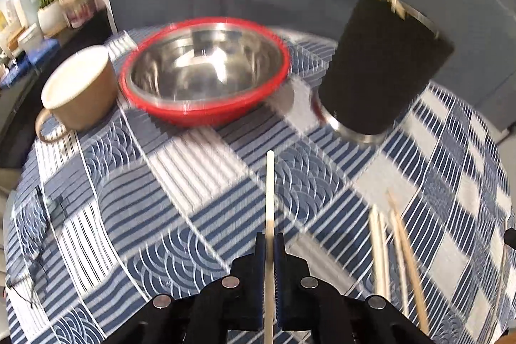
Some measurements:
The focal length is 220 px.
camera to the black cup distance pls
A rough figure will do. ~16 cm
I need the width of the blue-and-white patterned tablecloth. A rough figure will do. ~8 cm
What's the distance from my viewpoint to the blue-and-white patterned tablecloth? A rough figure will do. ~20 cm
